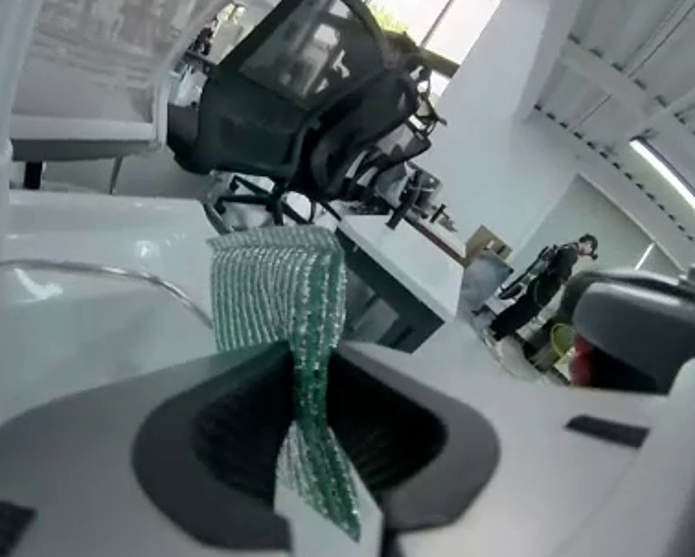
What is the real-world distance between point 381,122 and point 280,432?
1.318 m

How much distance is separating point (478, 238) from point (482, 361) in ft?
6.370

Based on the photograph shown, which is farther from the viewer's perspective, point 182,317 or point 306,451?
point 182,317

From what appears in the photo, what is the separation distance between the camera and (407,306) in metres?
0.784

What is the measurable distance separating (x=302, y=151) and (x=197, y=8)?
685 mm

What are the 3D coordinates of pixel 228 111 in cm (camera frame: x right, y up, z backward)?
(-30.2, 42.4, -58.0)

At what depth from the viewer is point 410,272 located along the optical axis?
78.3 centimetres

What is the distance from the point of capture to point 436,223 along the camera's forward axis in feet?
7.874

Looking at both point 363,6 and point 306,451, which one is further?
point 363,6

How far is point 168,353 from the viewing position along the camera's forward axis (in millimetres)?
275

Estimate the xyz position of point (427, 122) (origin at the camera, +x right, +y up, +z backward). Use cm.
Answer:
(52.3, 93.0, -151.3)

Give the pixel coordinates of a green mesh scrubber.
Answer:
(284, 295)

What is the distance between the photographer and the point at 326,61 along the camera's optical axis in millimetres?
630

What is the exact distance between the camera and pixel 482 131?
3.709m

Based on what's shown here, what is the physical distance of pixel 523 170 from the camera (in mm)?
3657

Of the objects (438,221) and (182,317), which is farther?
(438,221)

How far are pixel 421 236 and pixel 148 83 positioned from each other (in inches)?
47.81

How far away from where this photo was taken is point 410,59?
91.5 cm
